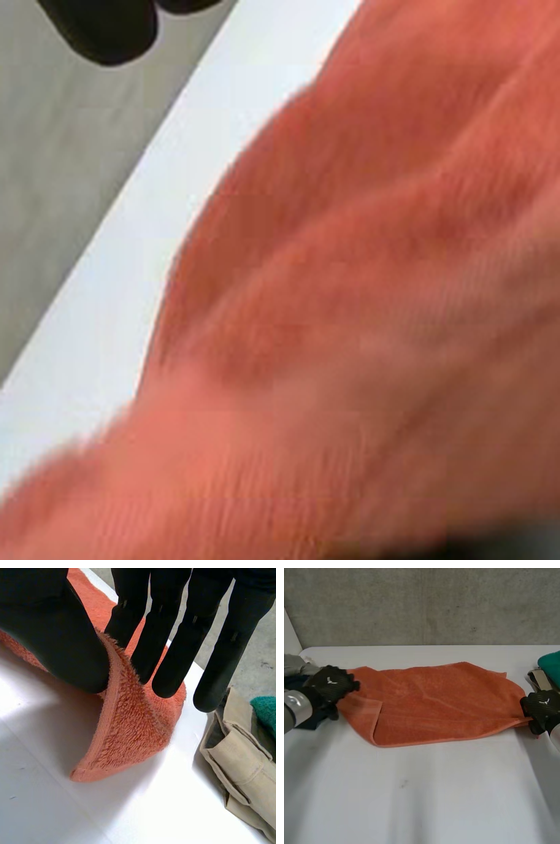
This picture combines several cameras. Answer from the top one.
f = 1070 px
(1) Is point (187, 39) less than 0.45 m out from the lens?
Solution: no
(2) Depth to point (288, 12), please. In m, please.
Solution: 0.548
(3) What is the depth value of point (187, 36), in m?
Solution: 0.619
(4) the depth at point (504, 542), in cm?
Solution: 21.7
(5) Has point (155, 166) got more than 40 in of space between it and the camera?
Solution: no
